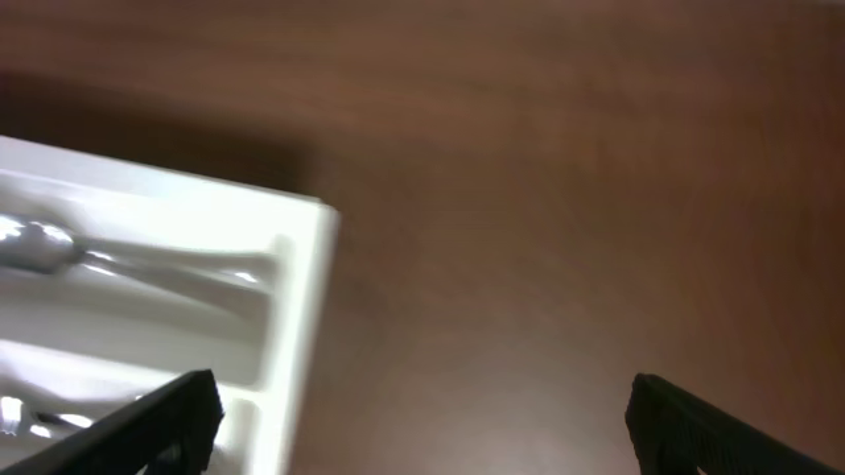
The spoon @ [42, 250] is to the right of the end effector, true? True or false?
False.
Along the approach axis only, how far from the fingertips to the spoon @ [42, 250]?
Roughly 17.9 cm.
